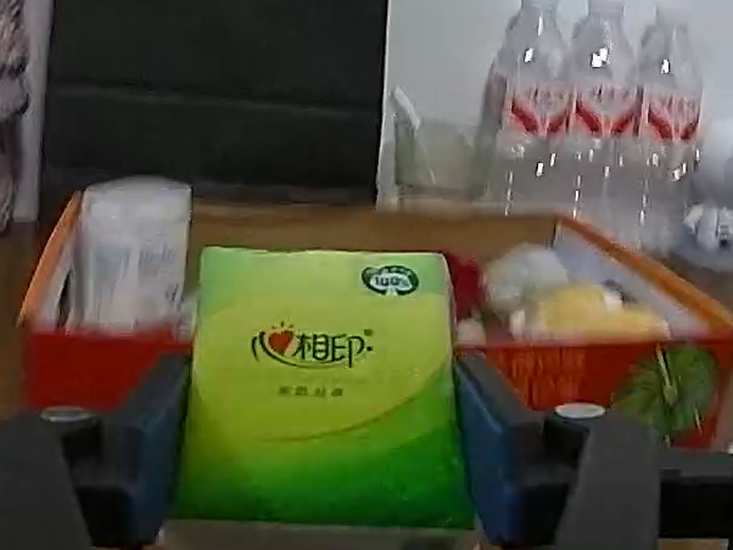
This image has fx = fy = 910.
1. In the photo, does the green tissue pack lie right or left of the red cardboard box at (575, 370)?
left
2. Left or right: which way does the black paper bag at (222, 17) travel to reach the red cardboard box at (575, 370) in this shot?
right
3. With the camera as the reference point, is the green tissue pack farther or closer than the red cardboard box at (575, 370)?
closer
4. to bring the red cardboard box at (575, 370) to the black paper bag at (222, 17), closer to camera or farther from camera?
farther
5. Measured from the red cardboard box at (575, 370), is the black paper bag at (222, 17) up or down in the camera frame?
up
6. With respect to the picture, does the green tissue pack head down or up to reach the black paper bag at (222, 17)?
up
